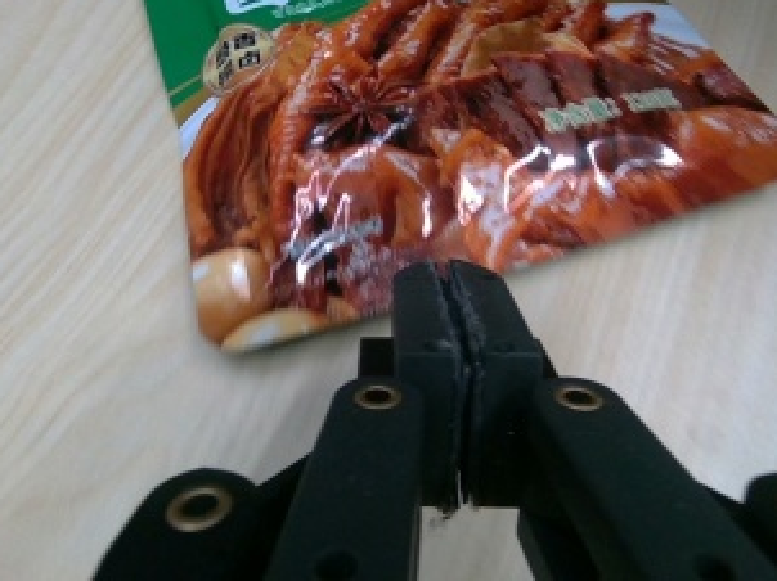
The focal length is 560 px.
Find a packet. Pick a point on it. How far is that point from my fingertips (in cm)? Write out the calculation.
Where the fingertips would meet: at (441, 309), depth ≈ 11.4 cm
Packet: at (482, 114), depth ≈ 15.1 cm
Forward = object depth - fingertip depth = 15.1 - 11.4 = 3.7 cm
Right of the fingertips ≈ 1.4 cm
Down from the fingertips ≈ -5.0 cm
Total distance = sqrt(forward^2 + right^2 + down^2) = sqrt(3.7^2 + 1.4^2 + (-5.0)^2) = 6.4 cm
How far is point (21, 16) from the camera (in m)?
0.195
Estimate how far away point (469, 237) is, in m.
0.139
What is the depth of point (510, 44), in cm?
16.2
